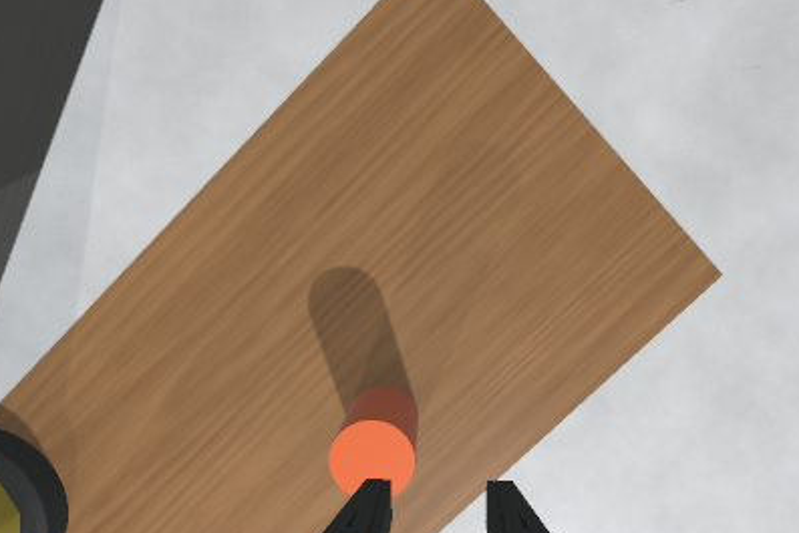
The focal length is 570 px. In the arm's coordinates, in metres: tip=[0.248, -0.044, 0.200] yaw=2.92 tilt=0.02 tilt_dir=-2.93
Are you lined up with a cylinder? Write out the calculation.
Cylinder: pixel (377, 439)
Spot straight below the gripper: (438, 345)
Error right in the image ≈ -0.026 m
Error up in the image ≈ -0.029 m
Image right, in the arm's axes = (cos(yaw), sin(yaw)) = (cos(2.92), sin(2.92)) = (-0.976, 0.220)
Image up, in the arm's axes = (-sin(yaw), cos(yaw)) = (-0.220, -0.976)
Move = error right × image right + error up × image up = -0.026 × (-0.976, 0.220) + (-0.029) × (-0.220, -0.976) = (0.032, 0.023) m
New position = tip + move = (0.248, -0.044) + (0.032, 0.023) = (0.280, -0.021) m
Distance to move = √(0.032² + 0.023²) = 0.039 m
Lined up (within 0.02 m)? 0.039 ≥ 0.02, so no
